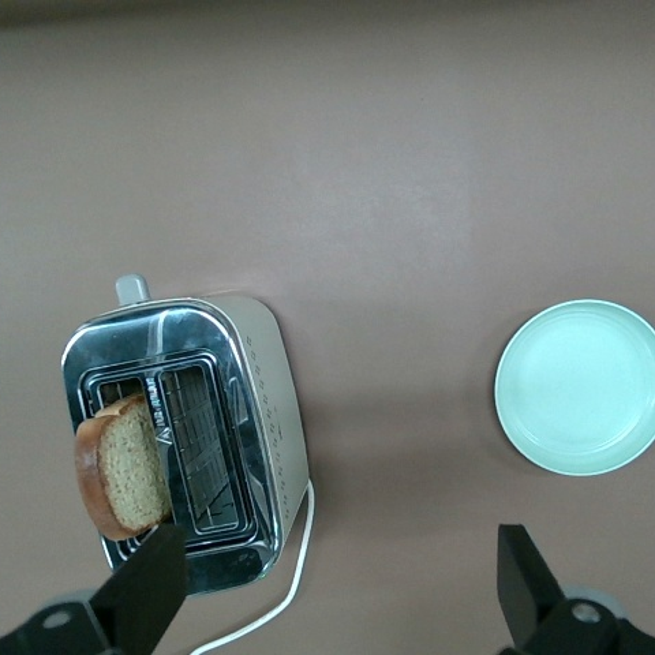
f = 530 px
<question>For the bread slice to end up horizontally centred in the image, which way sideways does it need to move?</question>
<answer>right</answer>
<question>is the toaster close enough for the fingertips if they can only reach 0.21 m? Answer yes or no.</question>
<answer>no</answer>
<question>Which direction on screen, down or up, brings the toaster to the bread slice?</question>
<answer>down</answer>
